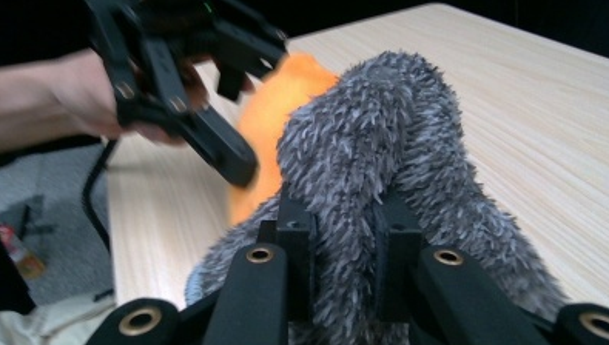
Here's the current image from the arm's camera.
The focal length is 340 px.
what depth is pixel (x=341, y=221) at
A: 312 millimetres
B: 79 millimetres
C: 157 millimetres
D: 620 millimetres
B
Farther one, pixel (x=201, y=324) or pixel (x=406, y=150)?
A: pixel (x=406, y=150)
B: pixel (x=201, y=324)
A
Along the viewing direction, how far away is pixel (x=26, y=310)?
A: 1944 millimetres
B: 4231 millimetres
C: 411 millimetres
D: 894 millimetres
C
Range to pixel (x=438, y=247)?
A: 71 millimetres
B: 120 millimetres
A
